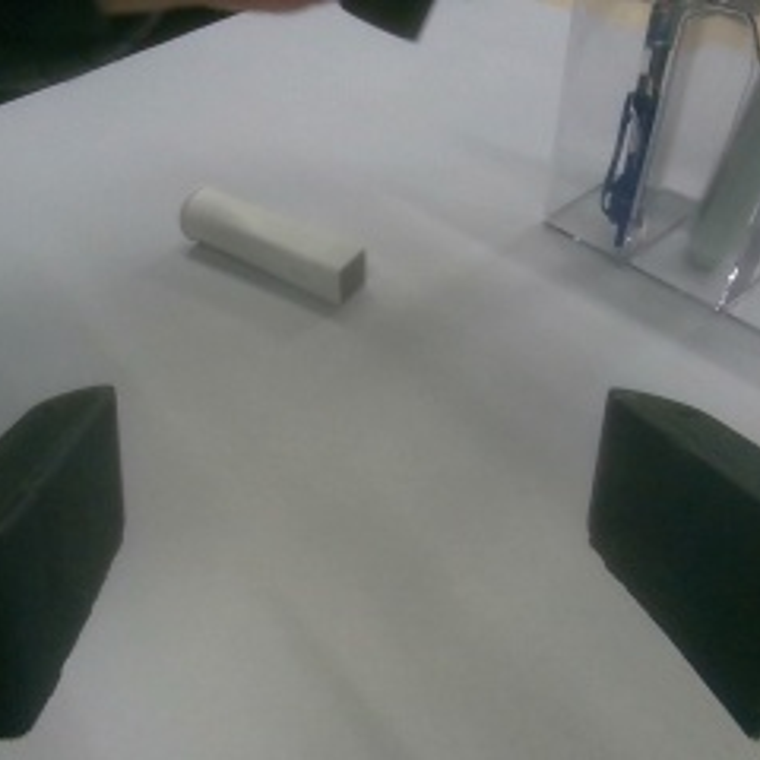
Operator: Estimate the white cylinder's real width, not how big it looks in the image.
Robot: 2.5cm
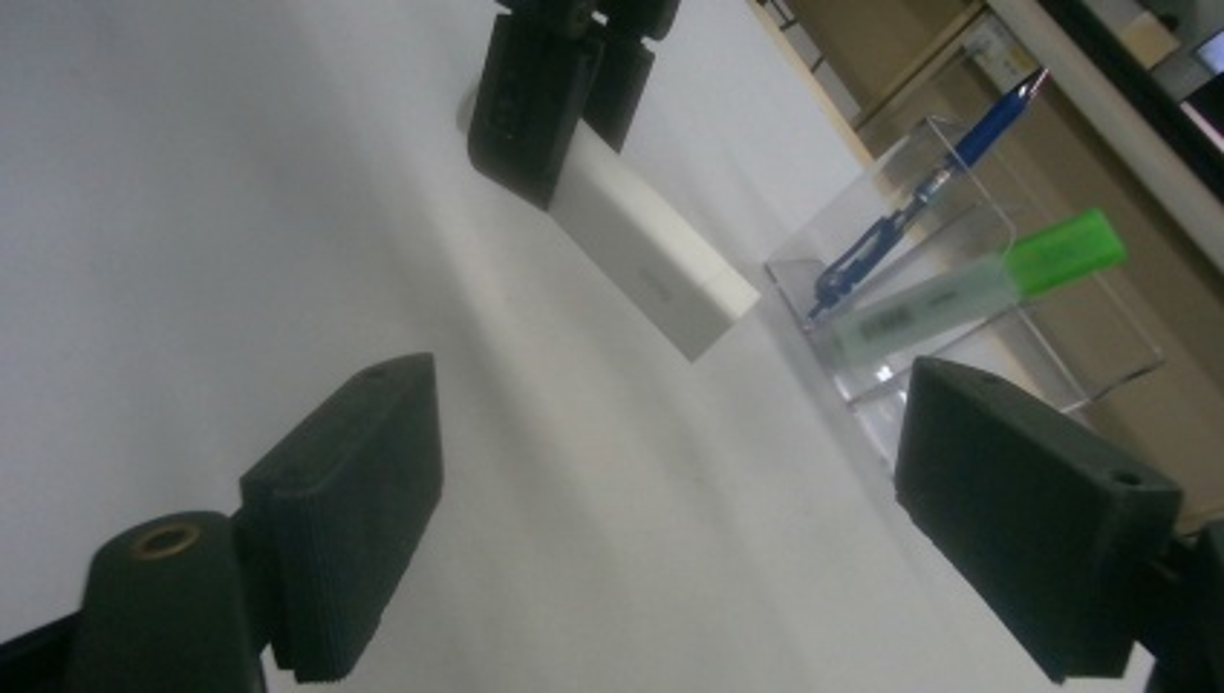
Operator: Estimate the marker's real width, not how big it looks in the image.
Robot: 2.2cm
